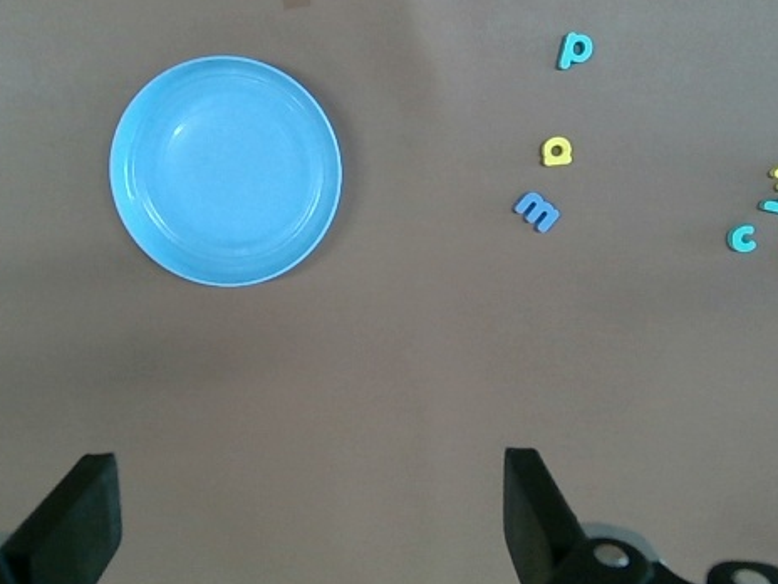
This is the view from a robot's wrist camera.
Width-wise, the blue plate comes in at 196 millimeters.
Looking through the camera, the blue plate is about 575 millimeters away.
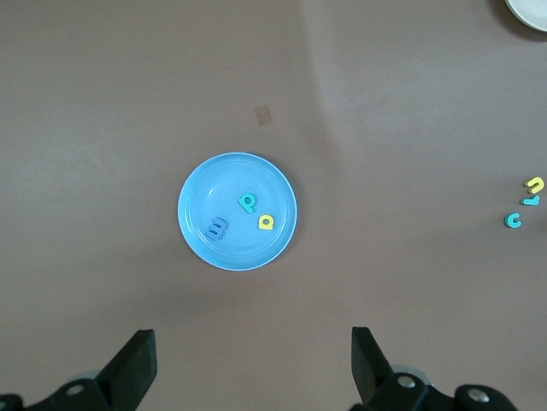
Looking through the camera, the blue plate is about 567 millimeters away.
